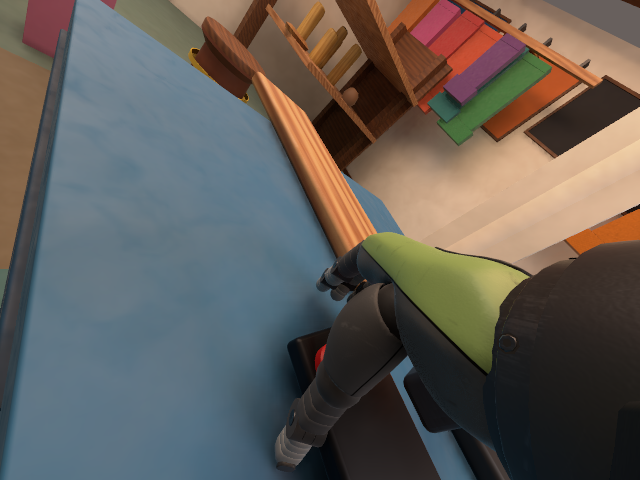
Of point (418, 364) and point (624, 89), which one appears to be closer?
point (418, 364)

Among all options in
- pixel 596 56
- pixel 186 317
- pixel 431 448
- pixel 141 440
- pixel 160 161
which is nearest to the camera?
pixel 141 440

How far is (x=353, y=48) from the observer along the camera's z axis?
250.0cm

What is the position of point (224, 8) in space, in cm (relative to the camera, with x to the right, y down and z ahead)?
(-120.5, -292.2, 289.1)

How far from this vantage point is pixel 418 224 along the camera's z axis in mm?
3453

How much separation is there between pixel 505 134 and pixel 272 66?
3500mm

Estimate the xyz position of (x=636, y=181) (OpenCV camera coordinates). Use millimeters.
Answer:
(1397, -258, 1011)

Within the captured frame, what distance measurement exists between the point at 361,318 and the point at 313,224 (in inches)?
9.37

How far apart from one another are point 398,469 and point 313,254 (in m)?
0.189

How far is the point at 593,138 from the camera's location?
3.628ft

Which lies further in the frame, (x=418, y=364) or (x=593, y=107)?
(x=593, y=107)

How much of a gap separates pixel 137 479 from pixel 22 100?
1.437 metres

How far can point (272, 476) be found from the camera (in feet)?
0.380

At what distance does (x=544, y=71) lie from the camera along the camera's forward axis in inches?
92.19

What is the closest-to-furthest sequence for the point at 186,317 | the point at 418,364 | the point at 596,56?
1. the point at 418,364
2. the point at 186,317
3. the point at 596,56

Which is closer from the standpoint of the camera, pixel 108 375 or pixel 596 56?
pixel 108 375

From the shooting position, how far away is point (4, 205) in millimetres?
660

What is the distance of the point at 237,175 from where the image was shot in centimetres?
24.8

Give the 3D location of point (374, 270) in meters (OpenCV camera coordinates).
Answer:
(0.025, 0.014, 0.107)

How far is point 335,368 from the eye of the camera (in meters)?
0.094

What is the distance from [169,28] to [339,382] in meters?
3.349

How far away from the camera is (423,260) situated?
80mm

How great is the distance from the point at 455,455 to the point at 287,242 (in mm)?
295
